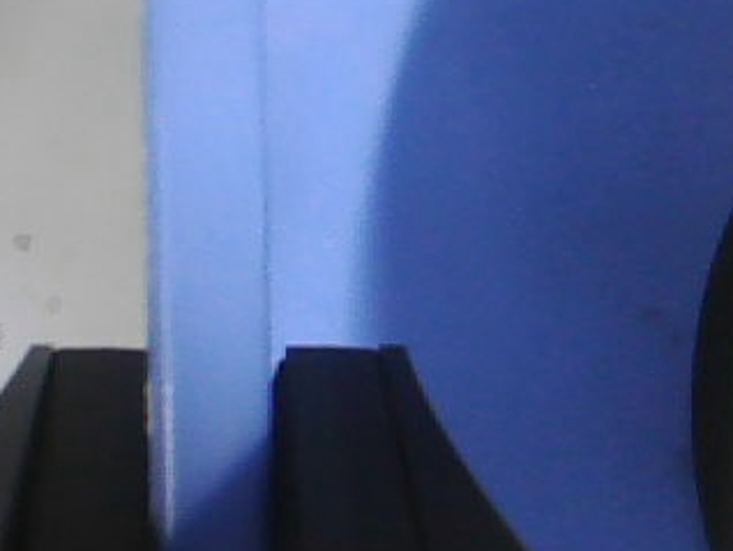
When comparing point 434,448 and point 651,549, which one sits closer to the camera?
point 434,448

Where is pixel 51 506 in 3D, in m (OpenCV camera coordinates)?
(-0.024, 0.018, 0.088)

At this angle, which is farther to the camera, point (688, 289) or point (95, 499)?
point (688, 289)

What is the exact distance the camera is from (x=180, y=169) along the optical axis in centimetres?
10.4

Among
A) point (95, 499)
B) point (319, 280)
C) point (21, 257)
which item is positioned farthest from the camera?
point (21, 257)

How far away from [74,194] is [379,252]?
1024 millimetres

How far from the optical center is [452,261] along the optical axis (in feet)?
0.552

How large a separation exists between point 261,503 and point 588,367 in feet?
0.309

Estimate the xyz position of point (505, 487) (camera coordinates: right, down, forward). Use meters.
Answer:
(0.020, 0.031, 0.179)

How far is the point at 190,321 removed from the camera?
0.101 metres

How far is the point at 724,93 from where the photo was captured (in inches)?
8.32

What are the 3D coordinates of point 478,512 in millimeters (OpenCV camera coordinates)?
(8, 18, 91)

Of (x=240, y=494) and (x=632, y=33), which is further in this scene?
(x=632, y=33)

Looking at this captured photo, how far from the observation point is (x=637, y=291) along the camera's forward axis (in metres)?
0.193

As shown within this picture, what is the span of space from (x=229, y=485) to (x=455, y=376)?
7.6 cm

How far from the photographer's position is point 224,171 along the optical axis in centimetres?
10.6

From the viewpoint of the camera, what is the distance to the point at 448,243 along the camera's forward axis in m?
0.168

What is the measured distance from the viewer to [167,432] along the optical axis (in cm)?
9.7

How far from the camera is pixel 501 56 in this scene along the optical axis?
181mm

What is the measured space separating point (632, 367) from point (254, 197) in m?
0.102

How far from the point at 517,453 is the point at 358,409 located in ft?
0.251

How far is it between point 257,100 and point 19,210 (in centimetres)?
104.8

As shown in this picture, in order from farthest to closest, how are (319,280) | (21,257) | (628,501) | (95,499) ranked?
(21,257)
(628,501)
(319,280)
(95,499)
